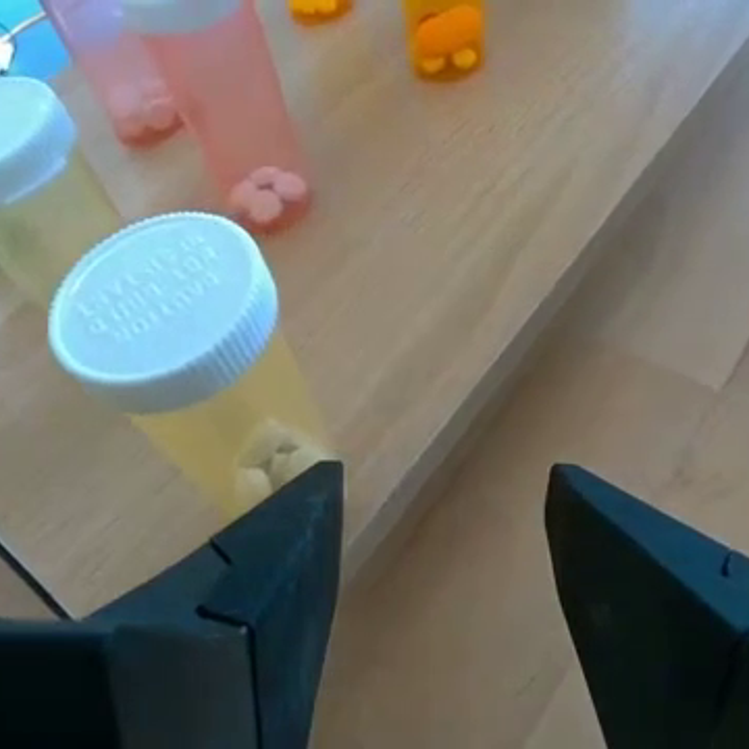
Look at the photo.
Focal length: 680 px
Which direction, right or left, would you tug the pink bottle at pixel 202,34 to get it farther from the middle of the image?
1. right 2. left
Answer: 2
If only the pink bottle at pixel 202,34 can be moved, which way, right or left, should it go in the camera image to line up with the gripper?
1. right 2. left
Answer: 1
